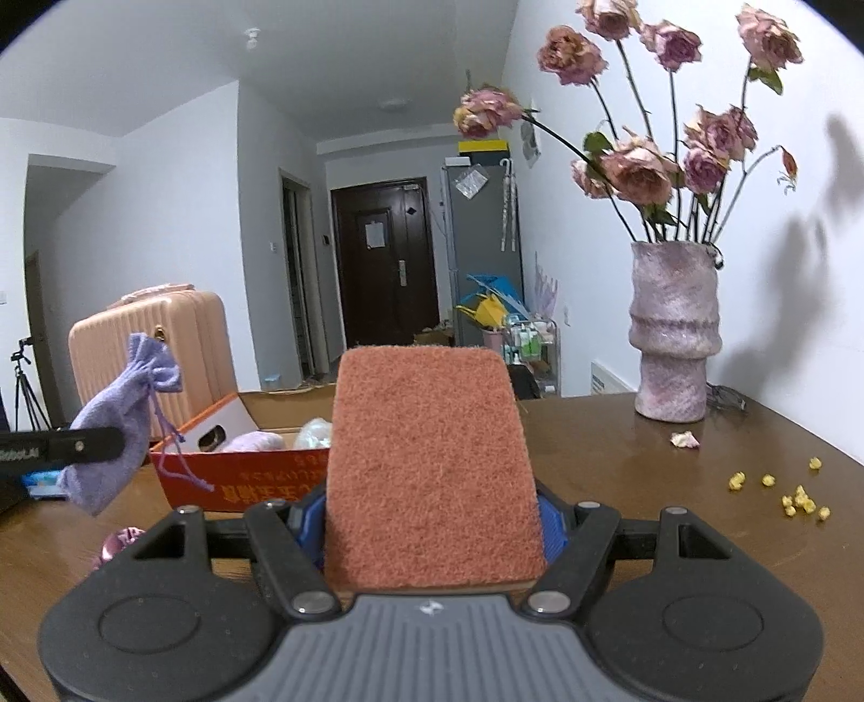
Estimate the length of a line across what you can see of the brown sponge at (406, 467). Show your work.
True span ≈ 6.3 cm
Edges: (327, 470), (529, 464)
Span in the image = sqrt((529 - 327)^2 + (470 - 464)^2) = 202 px
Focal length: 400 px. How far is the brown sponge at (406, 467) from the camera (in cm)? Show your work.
Distance from the camera = focal length * true span / span in the image = 400 * 6.3 / 202 = 12.5 cm
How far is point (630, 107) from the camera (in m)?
0.770
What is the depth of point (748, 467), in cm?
33.3
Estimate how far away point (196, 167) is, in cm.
229.3
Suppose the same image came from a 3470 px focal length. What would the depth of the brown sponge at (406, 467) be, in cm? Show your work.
Distance from the camera = focal length * true span / span in the image = 3470 * 6.3 / 202 = 108.2 cm
